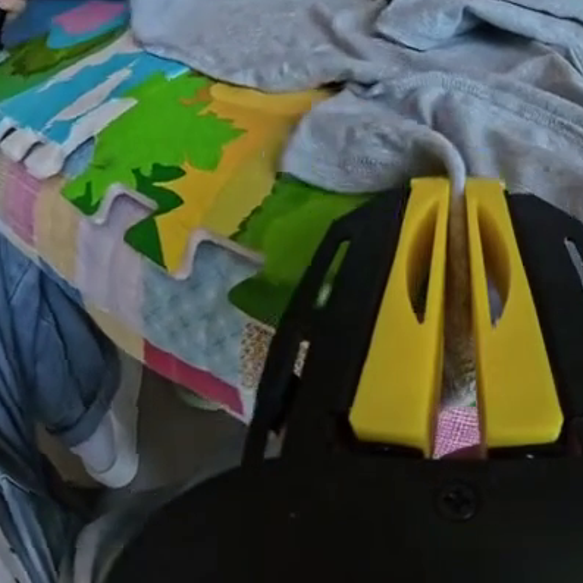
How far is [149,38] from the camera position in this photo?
37.0 cm

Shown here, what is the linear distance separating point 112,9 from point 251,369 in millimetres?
559

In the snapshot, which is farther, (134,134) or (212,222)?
(134,134)

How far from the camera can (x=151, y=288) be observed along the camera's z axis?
0.26 m

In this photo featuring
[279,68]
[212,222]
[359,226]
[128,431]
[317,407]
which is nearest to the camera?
[317,407]

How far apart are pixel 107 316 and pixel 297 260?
18.1 cm

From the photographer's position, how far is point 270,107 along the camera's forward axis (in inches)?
10.81

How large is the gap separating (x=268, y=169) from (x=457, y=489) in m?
0.21

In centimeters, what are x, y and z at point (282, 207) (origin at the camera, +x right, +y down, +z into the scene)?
(-0.5, -4.3, 21.9)

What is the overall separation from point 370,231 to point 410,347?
32mm

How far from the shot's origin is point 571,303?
6.7 cm

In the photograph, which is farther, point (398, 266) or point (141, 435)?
point (141, 435)

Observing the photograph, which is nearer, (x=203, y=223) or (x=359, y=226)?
(x=359, y=226)

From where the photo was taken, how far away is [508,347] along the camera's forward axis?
0.220 feet

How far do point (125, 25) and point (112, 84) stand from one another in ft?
0.54

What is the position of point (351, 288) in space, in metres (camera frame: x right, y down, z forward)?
(0.012, -0.001, 0.085)

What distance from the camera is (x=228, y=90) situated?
299mm

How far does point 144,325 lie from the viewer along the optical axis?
0.28 metres

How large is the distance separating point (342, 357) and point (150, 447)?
85.8cm

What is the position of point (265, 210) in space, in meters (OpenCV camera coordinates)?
(-0.015, -0.041, 0.221)

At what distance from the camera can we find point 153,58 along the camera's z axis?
359 mm

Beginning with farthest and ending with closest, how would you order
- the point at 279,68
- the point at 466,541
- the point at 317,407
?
the point at 279,68
the point at 317,407
the point at 466,541

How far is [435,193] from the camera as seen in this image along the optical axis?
3.95 inches
